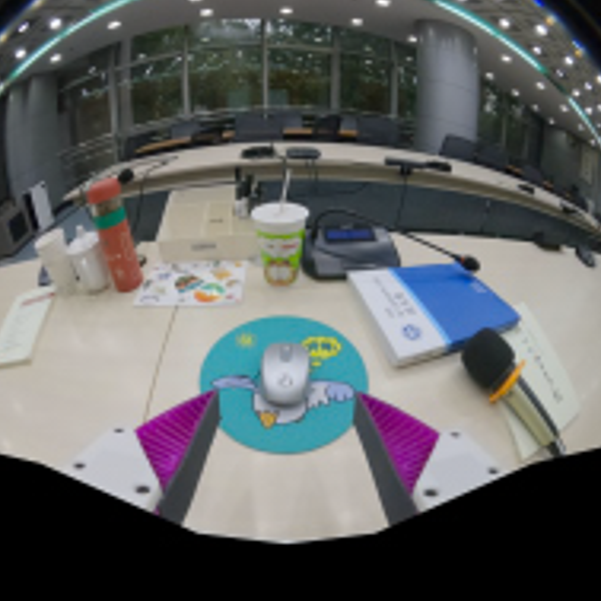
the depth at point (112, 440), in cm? 8.1 cm
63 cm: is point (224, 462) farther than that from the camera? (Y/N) N
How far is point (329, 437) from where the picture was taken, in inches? 11.2 in
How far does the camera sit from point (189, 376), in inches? 13.5 in
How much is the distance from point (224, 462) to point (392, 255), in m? 0.490 m
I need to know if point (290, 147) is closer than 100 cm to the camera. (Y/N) N
